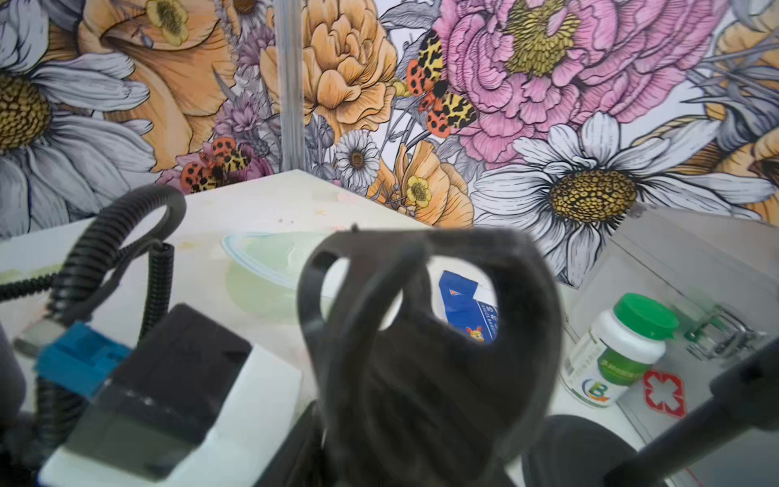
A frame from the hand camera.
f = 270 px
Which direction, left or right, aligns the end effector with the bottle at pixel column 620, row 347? right
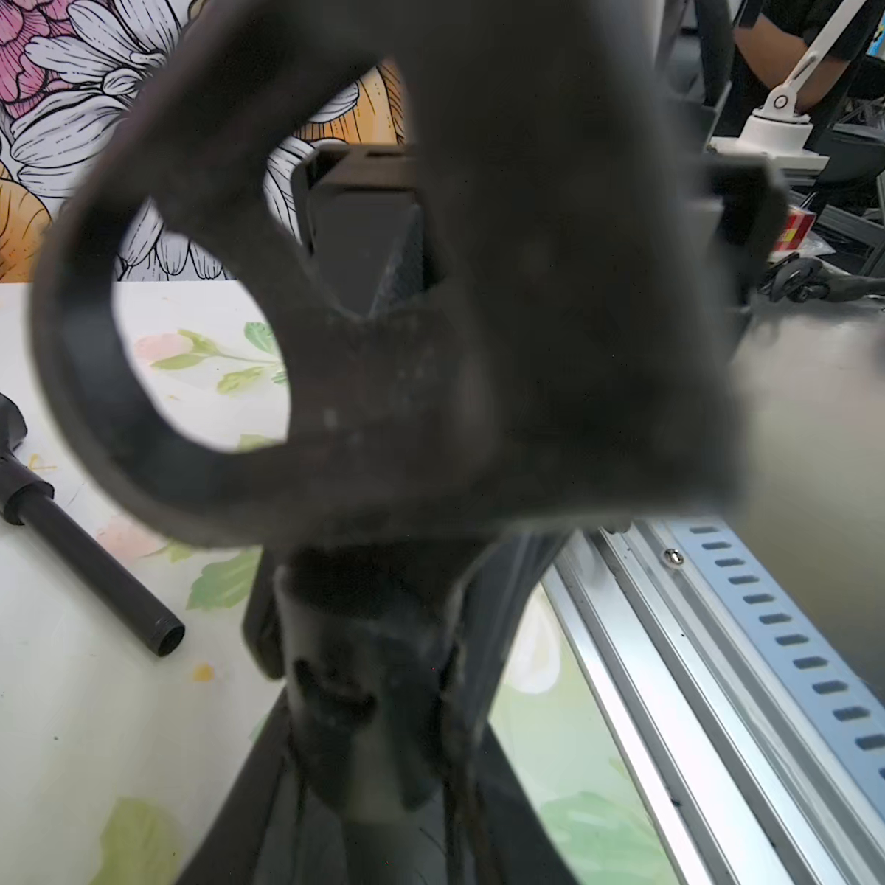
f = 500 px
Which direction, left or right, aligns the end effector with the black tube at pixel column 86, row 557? left
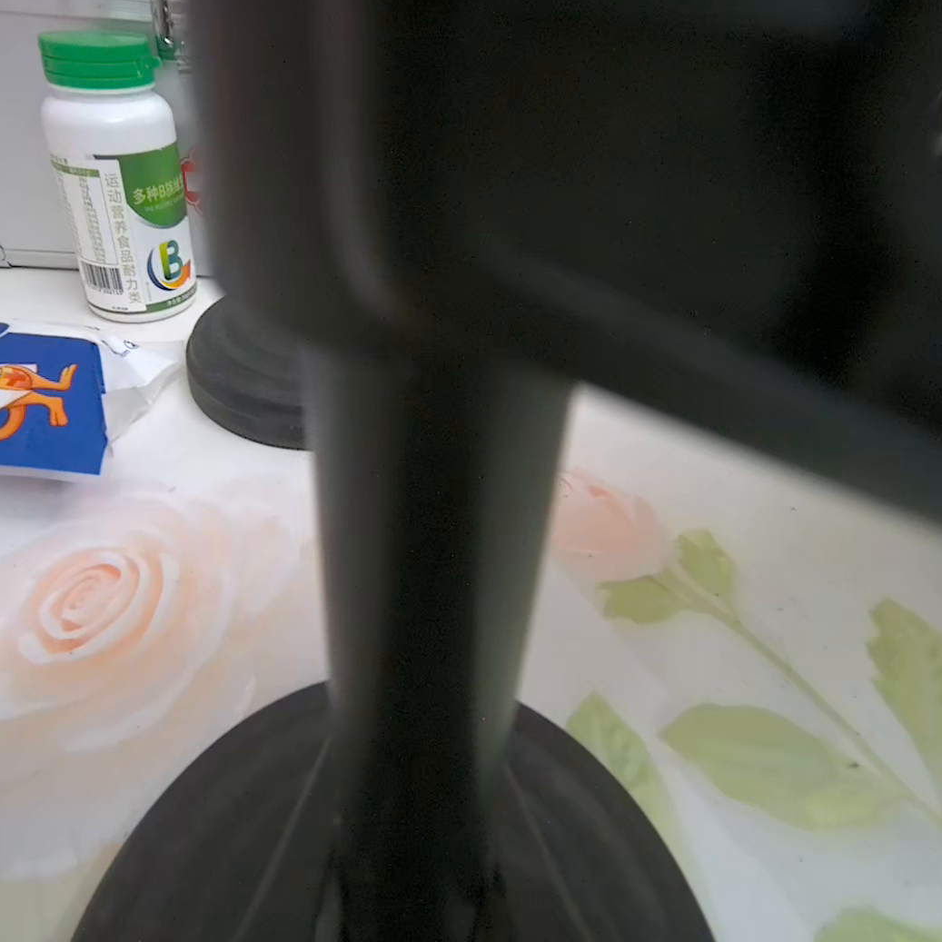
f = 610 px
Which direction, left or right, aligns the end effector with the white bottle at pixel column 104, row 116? left
